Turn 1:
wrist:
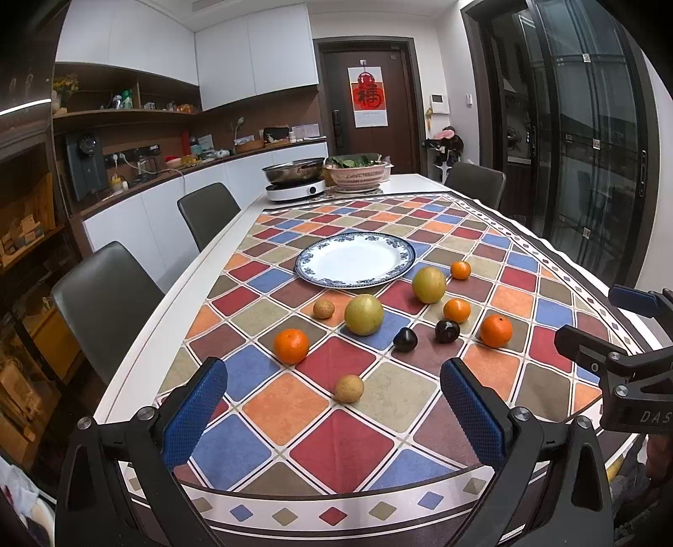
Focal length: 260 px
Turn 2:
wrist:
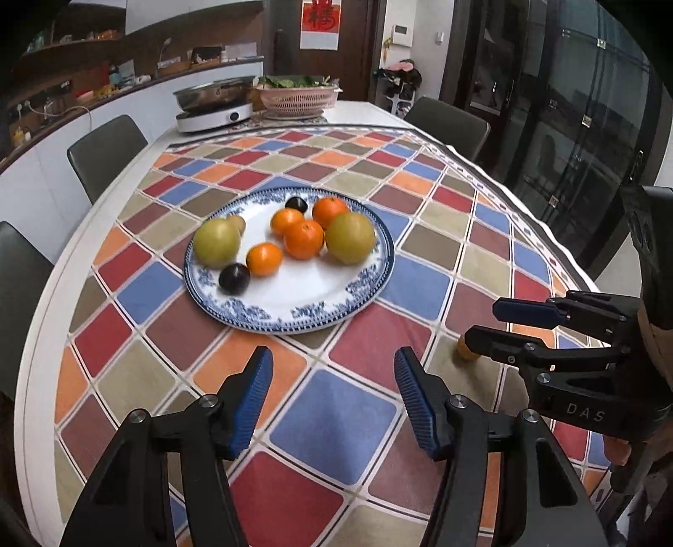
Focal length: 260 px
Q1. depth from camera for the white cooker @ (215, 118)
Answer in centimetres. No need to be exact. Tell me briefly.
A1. It's 55 cm away.

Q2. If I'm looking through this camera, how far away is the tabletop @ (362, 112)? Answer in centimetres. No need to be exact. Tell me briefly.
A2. I'd say 79 cm.

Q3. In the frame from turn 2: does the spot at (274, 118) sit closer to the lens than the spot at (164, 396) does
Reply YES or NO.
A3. NO.

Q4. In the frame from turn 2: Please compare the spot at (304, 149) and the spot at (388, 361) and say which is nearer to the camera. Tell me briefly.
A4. It looks like the spot at (388, 361) is nearer.

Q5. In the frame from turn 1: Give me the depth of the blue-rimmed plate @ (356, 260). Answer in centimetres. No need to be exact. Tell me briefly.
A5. 48 cm, roughly.

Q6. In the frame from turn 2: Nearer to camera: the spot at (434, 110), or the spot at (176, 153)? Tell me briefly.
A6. Pretty sure it's the spot at (176, 153).

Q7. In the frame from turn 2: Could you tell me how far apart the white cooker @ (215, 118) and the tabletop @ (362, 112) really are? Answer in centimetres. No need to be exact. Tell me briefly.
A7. Just about 53 cm.

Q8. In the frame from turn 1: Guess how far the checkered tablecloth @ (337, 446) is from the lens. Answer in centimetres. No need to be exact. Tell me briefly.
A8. Approximately 19 cm.

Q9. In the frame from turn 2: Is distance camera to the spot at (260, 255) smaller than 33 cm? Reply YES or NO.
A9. YES.

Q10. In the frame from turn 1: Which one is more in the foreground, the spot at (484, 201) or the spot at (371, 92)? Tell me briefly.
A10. The spot at (484, 201), I think.

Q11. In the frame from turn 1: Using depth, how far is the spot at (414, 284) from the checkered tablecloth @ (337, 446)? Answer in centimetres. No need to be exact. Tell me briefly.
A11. Roughly 23 cm in a straight line.

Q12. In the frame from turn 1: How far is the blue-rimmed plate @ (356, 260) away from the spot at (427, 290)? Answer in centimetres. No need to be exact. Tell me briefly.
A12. About 18 cm apart.

